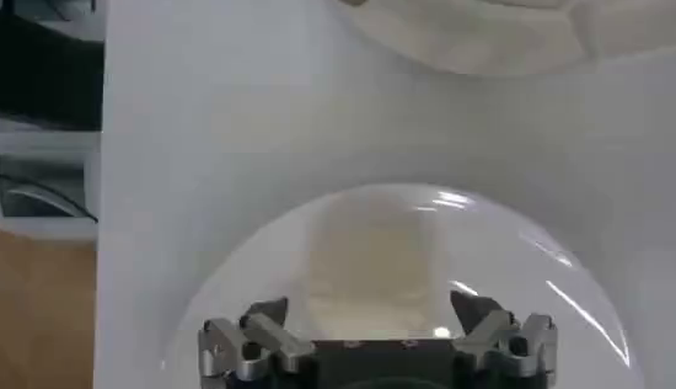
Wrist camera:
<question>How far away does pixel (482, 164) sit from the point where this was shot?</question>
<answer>~27.4 cm</answer>
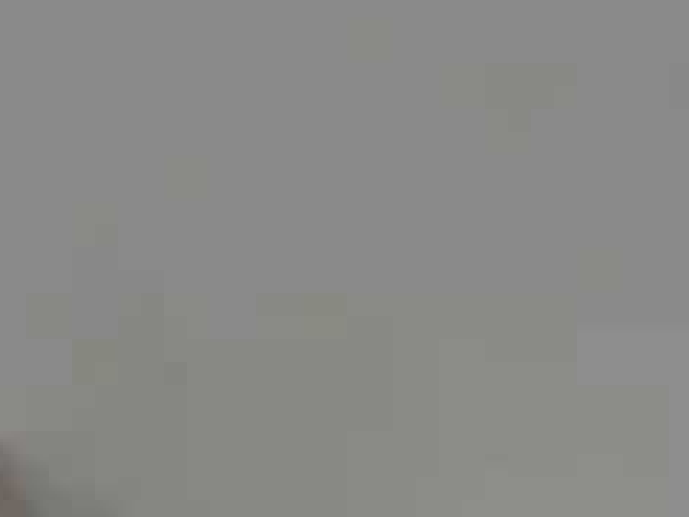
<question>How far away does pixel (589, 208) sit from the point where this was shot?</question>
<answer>~63.7 cm</answer>
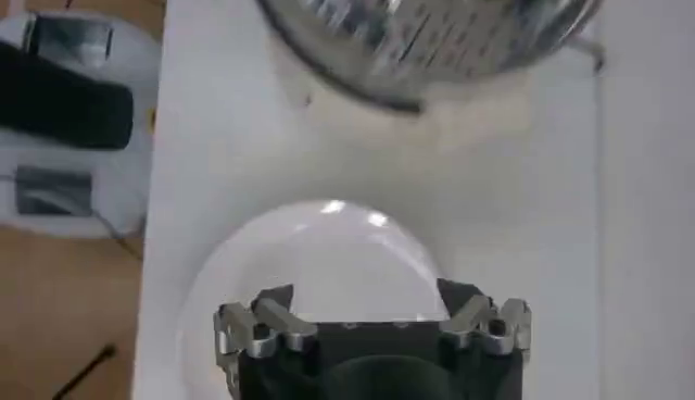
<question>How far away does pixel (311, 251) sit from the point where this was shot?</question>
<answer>~42.7 cm</answer>
